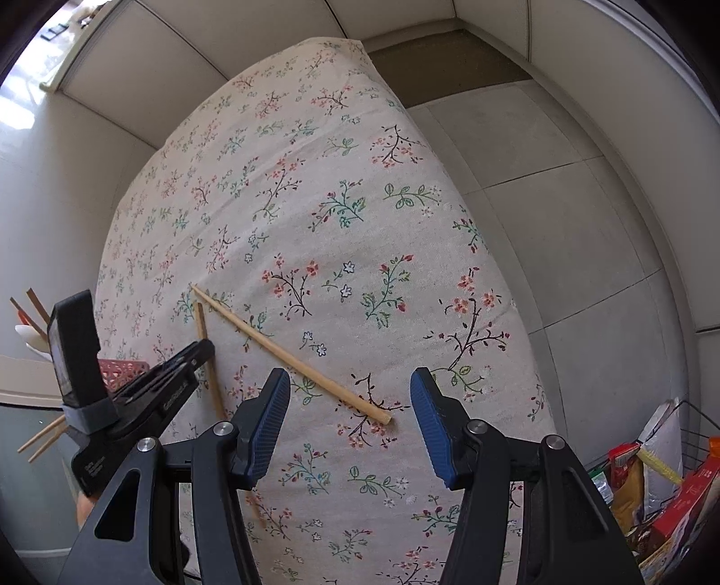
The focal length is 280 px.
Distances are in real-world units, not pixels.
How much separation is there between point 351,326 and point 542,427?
15.5cm

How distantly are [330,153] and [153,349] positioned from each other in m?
0.312

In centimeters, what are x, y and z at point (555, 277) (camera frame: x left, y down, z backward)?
(-37.9, -4.9, -41.0)

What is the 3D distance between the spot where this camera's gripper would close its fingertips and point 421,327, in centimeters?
6.9

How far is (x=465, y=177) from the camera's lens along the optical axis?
1.645ft

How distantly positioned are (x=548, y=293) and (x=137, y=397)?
58.4 centimetres

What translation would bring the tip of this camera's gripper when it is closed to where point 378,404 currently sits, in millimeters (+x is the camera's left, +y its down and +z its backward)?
(-17, 32, -52)

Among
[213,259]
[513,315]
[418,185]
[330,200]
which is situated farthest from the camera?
[213,259]

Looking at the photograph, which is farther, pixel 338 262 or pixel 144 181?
pixel 144 181

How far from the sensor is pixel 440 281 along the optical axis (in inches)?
6.93

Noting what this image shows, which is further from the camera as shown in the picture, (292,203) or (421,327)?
(292,203)

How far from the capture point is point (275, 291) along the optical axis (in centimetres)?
22.4

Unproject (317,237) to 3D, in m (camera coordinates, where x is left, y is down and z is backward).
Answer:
(0.027, -0.053, -0.216)

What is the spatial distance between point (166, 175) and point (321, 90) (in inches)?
11.63

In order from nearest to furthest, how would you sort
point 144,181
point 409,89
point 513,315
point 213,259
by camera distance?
point 513,315, point 213,259, point 144,181, point 409,89

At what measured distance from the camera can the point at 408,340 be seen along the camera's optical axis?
18.0cm

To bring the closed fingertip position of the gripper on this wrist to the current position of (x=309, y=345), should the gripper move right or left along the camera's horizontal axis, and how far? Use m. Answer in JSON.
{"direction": "left", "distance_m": 0.033}

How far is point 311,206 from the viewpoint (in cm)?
22.4

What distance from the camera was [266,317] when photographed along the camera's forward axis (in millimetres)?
224

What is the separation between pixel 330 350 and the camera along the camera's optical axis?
0.199 m

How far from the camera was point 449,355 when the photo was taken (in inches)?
6.61

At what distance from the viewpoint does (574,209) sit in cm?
40.4

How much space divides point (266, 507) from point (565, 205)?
0.684 meters

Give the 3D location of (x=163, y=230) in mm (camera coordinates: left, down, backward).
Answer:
(275, -107, -324)

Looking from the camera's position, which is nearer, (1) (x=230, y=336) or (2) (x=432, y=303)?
(2) (x=432, y=303)

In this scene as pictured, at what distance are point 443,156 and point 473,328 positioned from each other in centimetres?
51.5

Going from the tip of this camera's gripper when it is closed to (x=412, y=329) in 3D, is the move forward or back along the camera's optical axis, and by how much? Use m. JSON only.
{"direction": "forward", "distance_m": 0.051}
